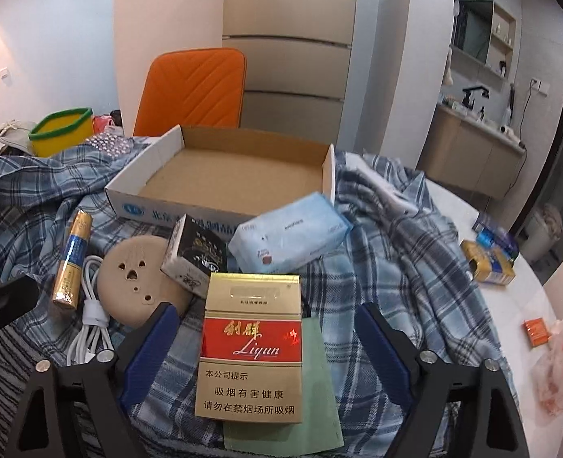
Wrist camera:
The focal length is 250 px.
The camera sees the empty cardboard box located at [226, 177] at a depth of 31 cm.
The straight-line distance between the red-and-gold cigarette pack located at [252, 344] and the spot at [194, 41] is 164 cm.
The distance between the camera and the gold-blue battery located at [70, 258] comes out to 14 cm.
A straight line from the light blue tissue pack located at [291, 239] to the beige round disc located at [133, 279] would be 12 cm long.
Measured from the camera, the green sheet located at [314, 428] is 11 cm away.
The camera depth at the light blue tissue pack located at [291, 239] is 17 cm.
